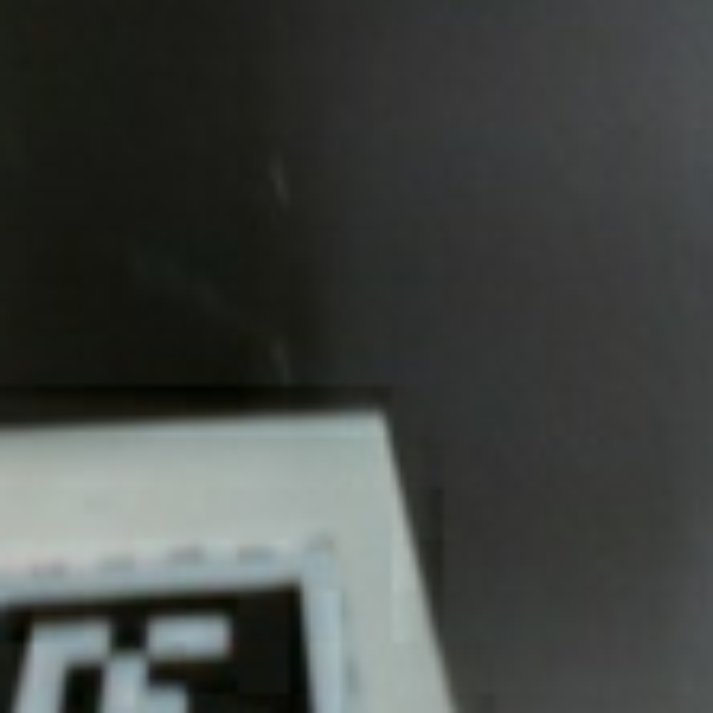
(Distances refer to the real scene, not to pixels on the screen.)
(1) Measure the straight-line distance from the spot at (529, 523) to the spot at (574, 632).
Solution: 9mm
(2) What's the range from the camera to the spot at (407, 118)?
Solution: 94mm
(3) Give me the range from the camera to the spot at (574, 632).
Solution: 106mm
